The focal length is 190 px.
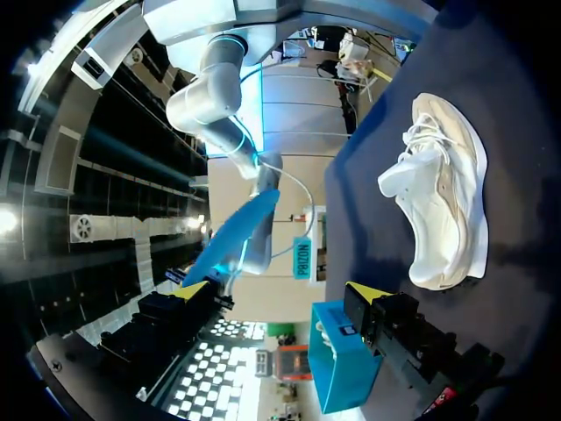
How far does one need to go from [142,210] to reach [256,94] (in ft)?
15.89

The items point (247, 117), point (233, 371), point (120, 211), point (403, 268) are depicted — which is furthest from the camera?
point (233, 371)

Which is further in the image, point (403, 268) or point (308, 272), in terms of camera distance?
point (308, 272)

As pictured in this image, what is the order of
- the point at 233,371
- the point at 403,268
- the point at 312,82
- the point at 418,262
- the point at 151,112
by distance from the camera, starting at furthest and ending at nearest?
1. the point at 233,371
2. the point at 151,112
3. the point at 312,82
4. the point at 403,268
5. the point at 418,262

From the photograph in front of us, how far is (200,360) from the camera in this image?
512.7 centimetres

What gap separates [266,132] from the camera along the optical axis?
2.14 meters

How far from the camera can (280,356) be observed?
2.86m

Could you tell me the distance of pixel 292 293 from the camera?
247.8 cm

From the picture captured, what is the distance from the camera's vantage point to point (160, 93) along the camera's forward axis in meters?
4.09

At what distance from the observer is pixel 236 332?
613.5 cm

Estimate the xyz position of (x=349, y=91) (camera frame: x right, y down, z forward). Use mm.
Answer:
(979, -1716, 2031)

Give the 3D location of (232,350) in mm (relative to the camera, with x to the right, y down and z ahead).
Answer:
(-1771, 5187, 5560)

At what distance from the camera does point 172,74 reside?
4.15m

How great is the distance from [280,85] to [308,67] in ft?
2.05

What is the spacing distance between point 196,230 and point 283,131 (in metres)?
6.35

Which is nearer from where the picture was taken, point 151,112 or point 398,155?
point 398,155

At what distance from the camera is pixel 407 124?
0.29m

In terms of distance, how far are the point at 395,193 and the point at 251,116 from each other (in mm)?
1858

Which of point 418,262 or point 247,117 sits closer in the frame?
point 418,262

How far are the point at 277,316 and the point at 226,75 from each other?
2872mm

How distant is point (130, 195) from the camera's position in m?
3.87

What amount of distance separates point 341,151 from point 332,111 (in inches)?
75.97

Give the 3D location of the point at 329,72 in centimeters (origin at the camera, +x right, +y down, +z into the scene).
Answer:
(68.7, -195.3, 192.0)
